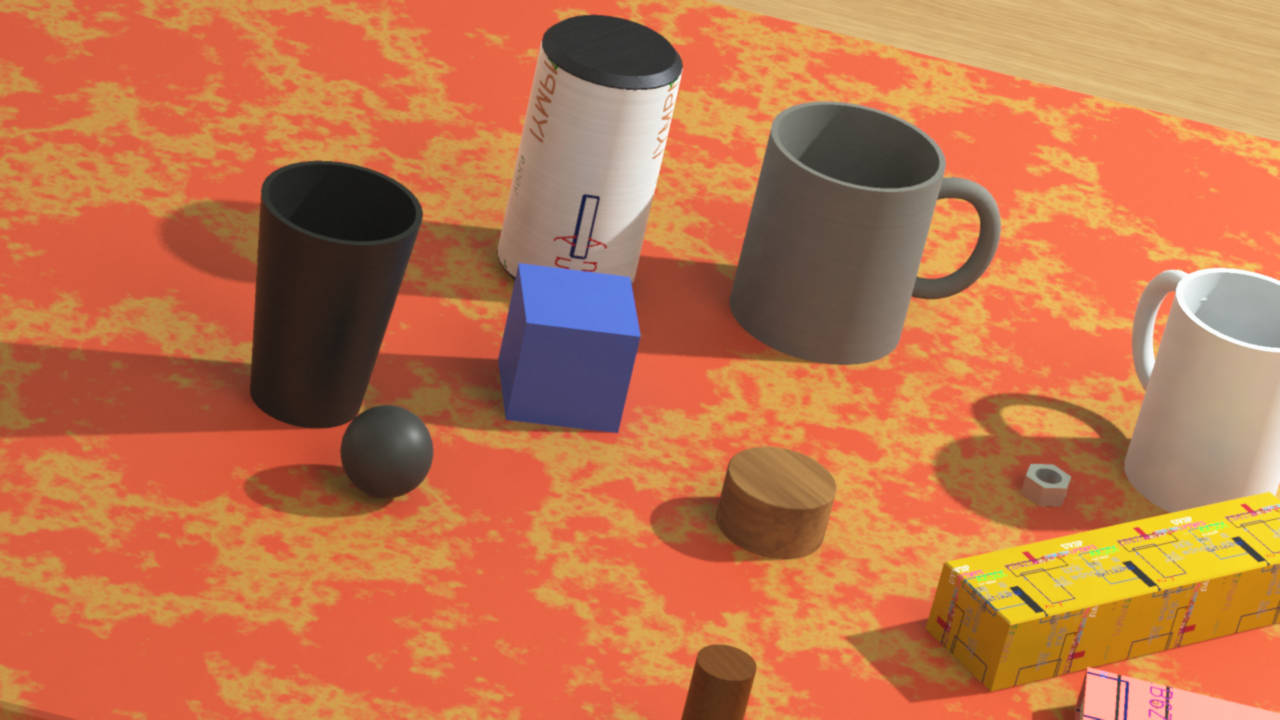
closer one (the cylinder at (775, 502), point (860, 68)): cylinder at (775, 502)
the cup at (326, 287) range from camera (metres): 1.93
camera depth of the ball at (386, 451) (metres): 1.91
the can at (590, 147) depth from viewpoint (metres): 2.06
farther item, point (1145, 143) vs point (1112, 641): point (1145, 143)
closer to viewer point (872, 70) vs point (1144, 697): point (1144, 697)
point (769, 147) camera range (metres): 2.09
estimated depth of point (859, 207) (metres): 2.07
